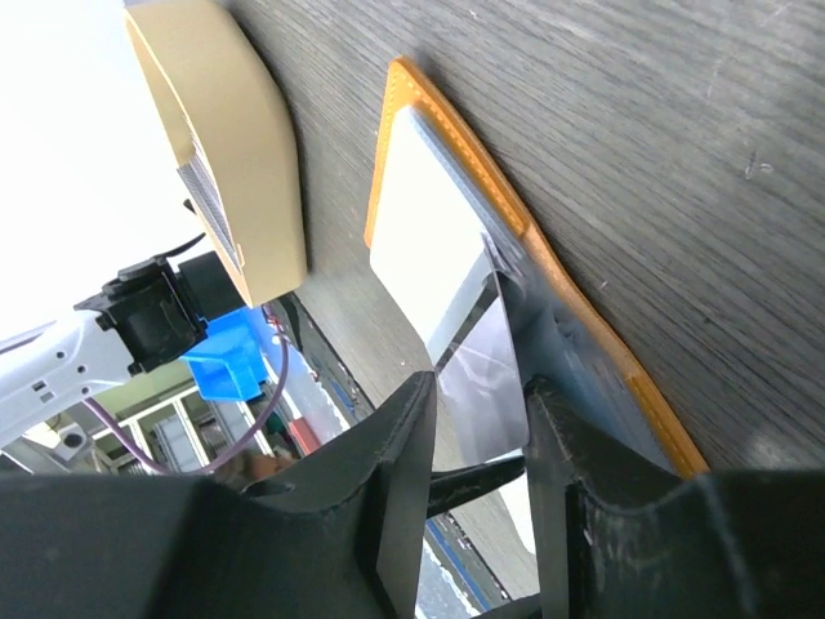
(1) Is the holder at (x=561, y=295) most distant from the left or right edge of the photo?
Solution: Left.
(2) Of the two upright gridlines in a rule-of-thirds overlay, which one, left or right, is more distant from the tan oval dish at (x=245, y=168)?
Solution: Right.
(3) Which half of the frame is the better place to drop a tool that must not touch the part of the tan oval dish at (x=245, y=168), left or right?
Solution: Right.
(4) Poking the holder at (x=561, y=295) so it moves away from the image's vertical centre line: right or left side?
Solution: Left.
